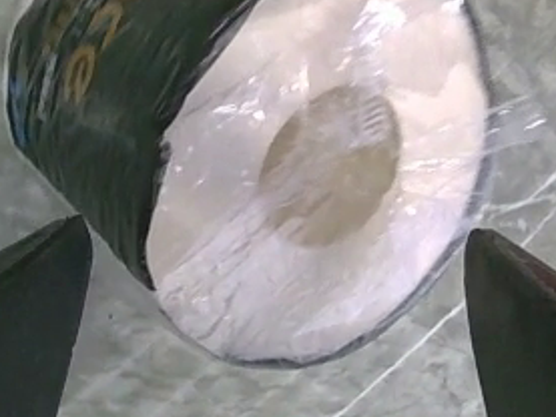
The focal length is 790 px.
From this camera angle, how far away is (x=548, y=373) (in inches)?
3.83

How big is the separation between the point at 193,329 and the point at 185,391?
157mm

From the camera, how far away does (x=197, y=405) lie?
327 millimetres

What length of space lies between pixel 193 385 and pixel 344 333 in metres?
0.138

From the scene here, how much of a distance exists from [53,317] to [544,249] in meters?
0.336

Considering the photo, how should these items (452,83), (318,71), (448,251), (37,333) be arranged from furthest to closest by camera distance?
(448,251) > (452,83) > (318,71) > (37,333)

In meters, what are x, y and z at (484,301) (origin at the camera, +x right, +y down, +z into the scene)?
(0.035, 0.015, 0.132)

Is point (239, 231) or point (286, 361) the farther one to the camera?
point (286, 361)

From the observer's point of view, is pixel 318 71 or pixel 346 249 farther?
pixel 346 249

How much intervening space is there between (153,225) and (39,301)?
0.035 metres

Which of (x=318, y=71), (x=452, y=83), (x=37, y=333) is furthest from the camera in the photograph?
(x=452, y=83)

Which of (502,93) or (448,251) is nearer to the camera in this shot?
(448,251)

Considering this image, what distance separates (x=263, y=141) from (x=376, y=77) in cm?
3.1

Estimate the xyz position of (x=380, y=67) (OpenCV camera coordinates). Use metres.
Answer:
(0.023, -0.032, 0.173)

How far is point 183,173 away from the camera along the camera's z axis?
15.5cm

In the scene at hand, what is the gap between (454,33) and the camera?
181 millimetres

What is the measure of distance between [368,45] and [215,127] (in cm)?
3.9

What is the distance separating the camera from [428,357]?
396 millimetres

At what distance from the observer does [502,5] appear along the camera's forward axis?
0.335m

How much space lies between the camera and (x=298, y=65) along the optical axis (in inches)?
6.28

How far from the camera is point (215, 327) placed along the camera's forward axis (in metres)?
0.174

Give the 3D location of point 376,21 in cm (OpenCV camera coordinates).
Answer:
(2.1, -4.0, 16.6)

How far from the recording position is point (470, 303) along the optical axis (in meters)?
0.144
